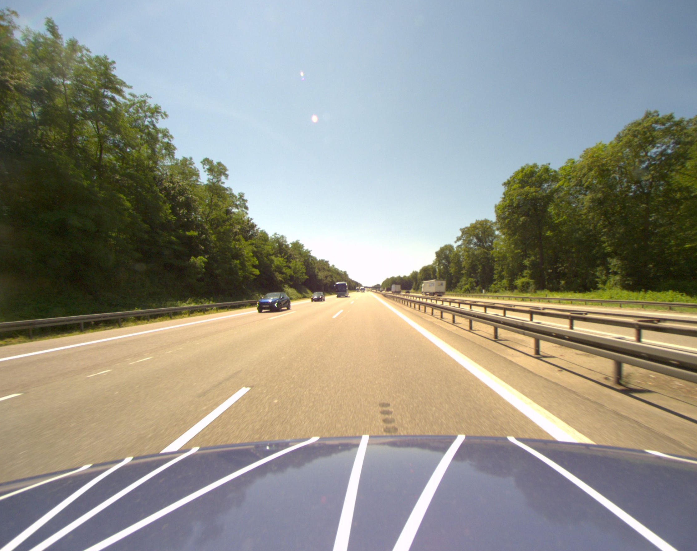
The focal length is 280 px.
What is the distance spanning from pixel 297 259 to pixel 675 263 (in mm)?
71961

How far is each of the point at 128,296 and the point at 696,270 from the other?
59.8 meters

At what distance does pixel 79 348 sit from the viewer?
403 inches

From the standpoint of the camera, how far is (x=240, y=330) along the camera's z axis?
12.9 m

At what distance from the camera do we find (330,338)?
9.70 m

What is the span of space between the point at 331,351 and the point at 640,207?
4612 cm

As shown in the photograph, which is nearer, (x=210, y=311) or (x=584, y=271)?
(x=210, y=311)

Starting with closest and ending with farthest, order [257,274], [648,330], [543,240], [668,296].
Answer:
[648,330], [668,296], [257,274], [543,240]

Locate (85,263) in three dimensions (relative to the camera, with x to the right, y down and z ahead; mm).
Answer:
(-17416, -659, 20086)

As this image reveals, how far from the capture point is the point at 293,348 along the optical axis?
27.1 ft

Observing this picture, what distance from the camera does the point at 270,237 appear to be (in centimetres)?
8186

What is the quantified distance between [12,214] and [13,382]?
14.5m

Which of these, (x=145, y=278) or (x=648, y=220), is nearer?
(x=145, y=278)

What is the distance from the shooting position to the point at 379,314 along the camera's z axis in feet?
59.5

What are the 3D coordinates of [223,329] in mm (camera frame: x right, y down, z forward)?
(-5807, 2573, 13530)

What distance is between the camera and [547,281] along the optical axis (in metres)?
59.6

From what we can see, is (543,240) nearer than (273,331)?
No

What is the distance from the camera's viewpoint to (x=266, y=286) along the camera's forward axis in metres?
52.4

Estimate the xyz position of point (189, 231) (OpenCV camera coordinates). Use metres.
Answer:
(-17.13, -4.56, 32.24)

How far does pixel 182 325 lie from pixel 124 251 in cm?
1268

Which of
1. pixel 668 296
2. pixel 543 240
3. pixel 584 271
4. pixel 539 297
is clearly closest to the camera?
pixel 668 296

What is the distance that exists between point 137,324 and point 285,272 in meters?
40.2

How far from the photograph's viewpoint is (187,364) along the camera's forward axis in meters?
7.02
